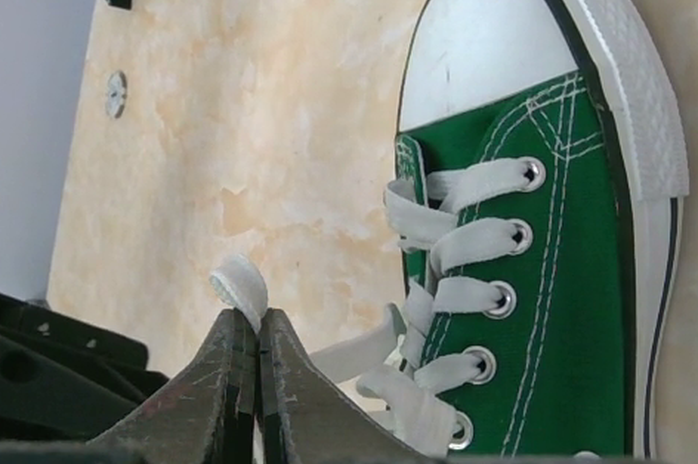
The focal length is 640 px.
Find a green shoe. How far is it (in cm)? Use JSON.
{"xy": [537, 194], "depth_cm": 16.6}
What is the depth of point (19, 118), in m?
0.664
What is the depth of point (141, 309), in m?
0.487
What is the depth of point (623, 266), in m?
0.157
